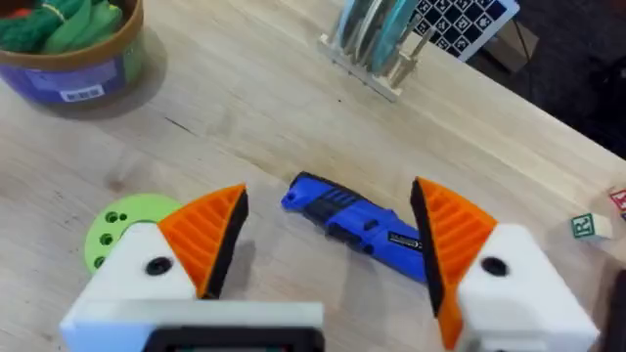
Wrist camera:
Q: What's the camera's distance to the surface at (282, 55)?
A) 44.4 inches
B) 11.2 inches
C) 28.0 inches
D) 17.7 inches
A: D
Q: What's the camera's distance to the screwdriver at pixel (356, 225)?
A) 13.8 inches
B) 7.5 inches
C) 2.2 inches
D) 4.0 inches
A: A
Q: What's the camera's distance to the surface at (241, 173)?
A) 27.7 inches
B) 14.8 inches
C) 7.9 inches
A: B
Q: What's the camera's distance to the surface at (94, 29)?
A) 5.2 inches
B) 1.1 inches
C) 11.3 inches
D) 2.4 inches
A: C
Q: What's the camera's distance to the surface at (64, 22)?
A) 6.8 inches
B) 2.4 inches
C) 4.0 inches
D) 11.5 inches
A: D
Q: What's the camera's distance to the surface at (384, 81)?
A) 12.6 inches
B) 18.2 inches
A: B
